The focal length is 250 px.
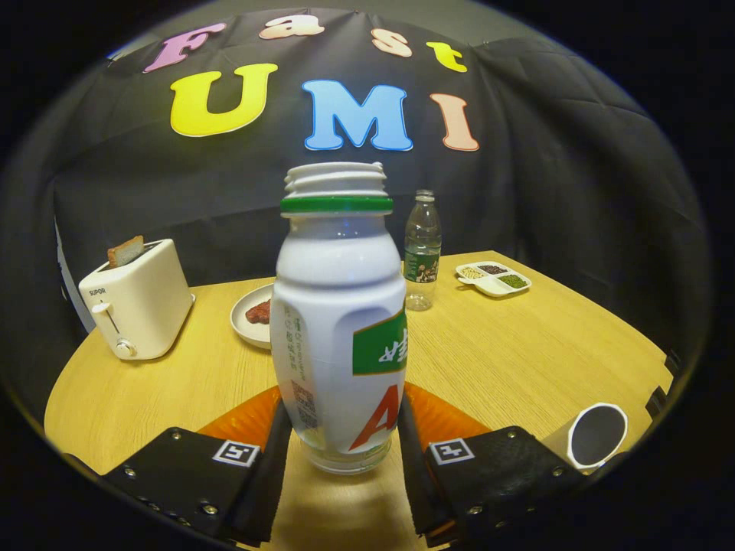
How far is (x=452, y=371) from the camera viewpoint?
0.860 ft

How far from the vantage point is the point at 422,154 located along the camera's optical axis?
70.6 cm

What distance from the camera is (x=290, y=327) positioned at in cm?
7.9

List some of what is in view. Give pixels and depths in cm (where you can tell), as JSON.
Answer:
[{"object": "green neck ring", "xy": [337, 205]}, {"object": "round orange coaster", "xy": [441, 417], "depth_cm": 9.1}, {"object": "wooden table", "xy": [525, 352], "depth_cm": 27.6}, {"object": "white cup", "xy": [592, 436]}]

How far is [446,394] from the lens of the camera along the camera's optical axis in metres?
0.225

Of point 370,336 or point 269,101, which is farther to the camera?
point 269,101

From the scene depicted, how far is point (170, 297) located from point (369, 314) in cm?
42.9

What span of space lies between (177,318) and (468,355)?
1.557 ft

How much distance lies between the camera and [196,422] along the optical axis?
0.562ft

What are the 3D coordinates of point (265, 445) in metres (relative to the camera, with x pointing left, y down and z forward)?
(0.038, 0.076, 0.066)

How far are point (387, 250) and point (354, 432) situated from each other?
0.093m

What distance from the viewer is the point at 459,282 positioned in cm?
52.0

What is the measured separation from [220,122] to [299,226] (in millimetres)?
696

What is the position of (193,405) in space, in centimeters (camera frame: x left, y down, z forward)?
(20.1, 17.8, 19.4)

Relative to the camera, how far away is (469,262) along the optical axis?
630 mm

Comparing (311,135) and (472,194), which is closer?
(311,135)

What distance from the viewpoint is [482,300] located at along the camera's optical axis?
43.5 centimetres

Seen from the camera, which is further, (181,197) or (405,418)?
(181,197)
